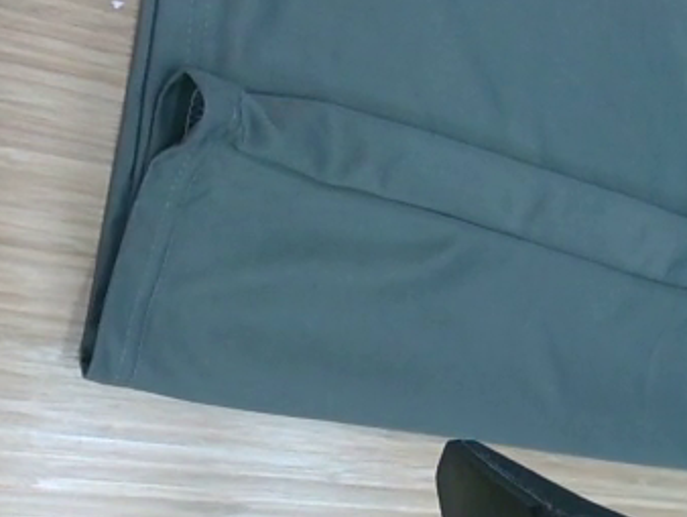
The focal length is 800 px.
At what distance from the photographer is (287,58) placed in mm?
313

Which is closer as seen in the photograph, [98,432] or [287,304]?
[98,432]

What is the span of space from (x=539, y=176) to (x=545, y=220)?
20mm

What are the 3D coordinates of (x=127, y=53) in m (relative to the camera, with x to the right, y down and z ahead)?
(-0.078, -0.074, 0.289)

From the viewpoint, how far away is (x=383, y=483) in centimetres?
34.8

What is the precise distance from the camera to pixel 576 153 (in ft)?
1.221

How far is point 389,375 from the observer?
34.2 centimetres

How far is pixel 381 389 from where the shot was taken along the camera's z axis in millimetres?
341

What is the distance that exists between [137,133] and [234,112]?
3.7 cm

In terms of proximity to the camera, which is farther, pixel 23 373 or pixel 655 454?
pixel 655 454

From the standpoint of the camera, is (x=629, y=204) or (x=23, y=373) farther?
(x=629, y=204)

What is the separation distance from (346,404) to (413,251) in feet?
0.227

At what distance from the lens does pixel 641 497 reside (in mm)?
409

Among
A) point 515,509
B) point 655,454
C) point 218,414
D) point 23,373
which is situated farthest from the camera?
point 655,454

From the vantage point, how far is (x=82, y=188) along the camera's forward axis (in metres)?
0.286

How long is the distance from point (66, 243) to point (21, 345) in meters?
0.041

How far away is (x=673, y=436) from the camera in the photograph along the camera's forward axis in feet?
1.344

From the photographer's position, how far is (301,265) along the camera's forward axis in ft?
1.051

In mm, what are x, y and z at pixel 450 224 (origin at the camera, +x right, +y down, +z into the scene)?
(44, -13, 348)

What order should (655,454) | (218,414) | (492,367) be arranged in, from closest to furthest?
(218,414) → (492,367) → (655,454)

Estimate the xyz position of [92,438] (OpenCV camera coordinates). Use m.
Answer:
(-0.097, 0.069, 0.294)

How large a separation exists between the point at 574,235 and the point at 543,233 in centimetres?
1.6

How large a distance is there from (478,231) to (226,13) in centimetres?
13.8
